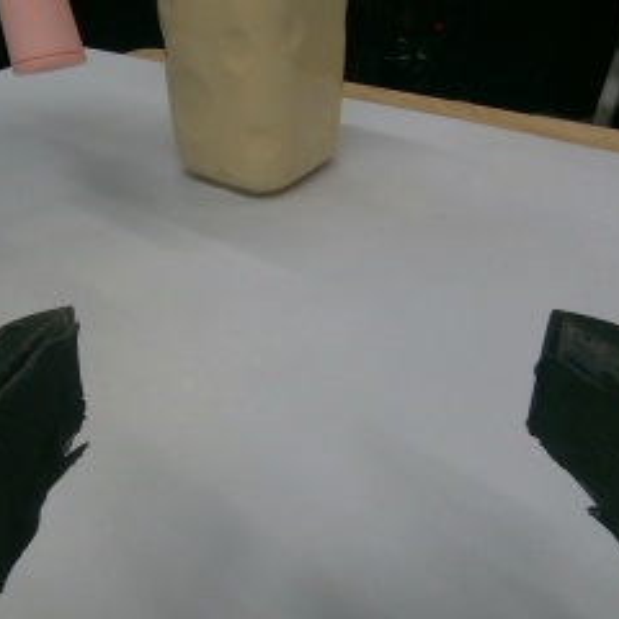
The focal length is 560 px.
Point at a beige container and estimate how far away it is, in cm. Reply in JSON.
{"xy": [259, 88], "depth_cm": 28.2}
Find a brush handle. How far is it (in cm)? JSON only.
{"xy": [42, 32], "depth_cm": 23.2}
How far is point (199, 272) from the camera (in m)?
0.271
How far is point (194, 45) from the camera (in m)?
0.288
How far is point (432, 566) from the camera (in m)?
0.154
